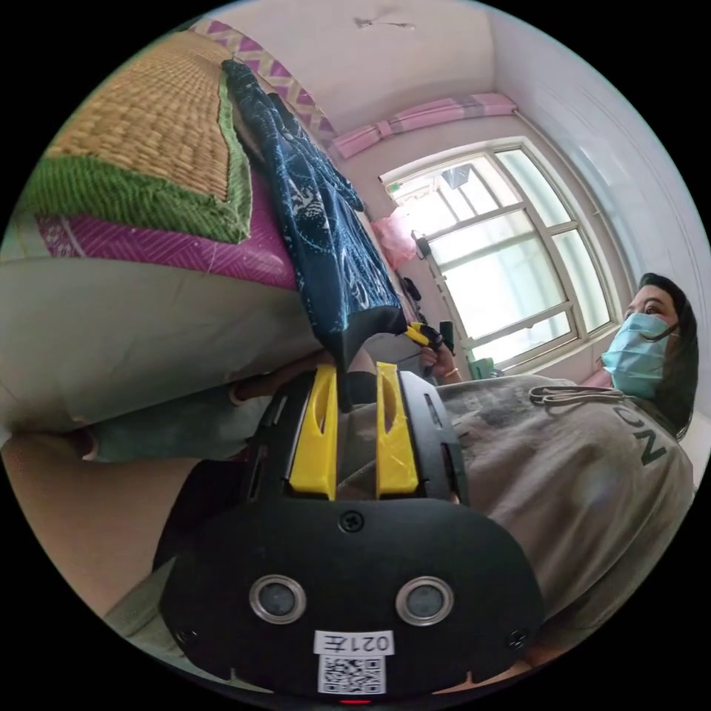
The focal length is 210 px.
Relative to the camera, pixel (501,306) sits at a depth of 2.0m.
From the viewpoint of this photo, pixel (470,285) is 2.1m away.
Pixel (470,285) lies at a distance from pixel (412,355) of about 1.1m.
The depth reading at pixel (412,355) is 2.1m.
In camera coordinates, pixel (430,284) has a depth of 2.0m.
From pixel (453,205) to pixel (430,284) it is 1.1m.
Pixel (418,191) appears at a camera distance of 2.0m.
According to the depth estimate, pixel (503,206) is 1.7m from the camera.
